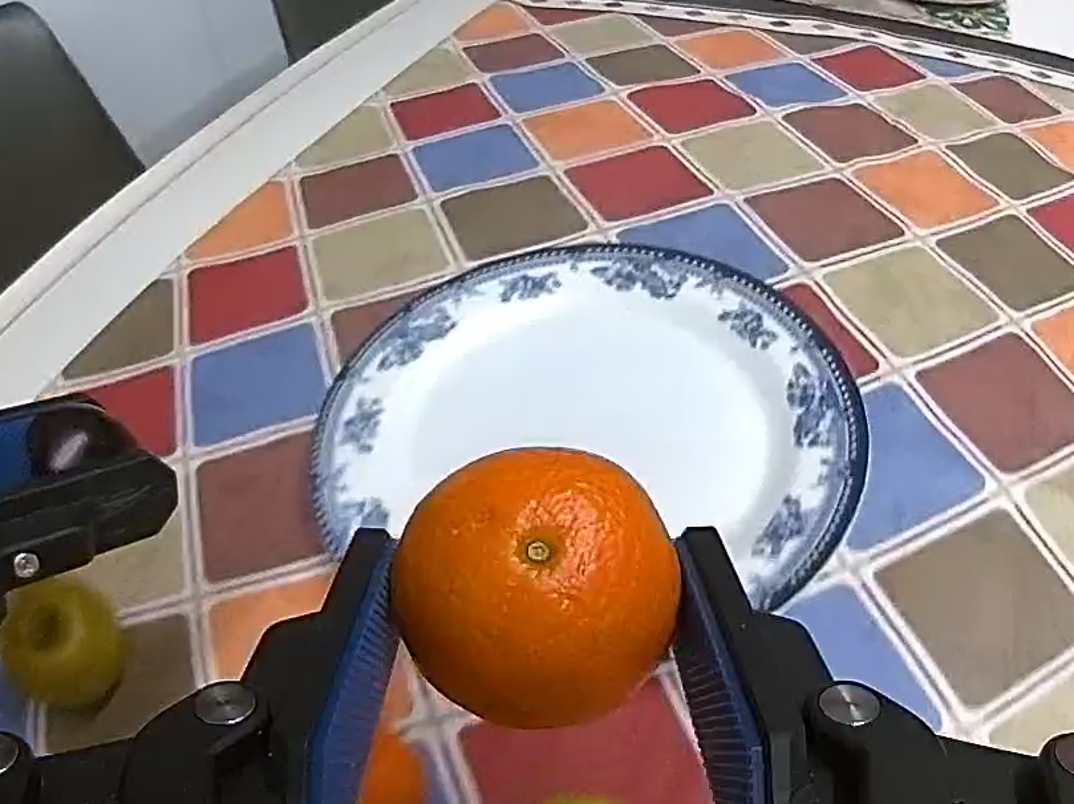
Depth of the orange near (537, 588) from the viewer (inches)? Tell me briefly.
I'd estimate 4 inches.

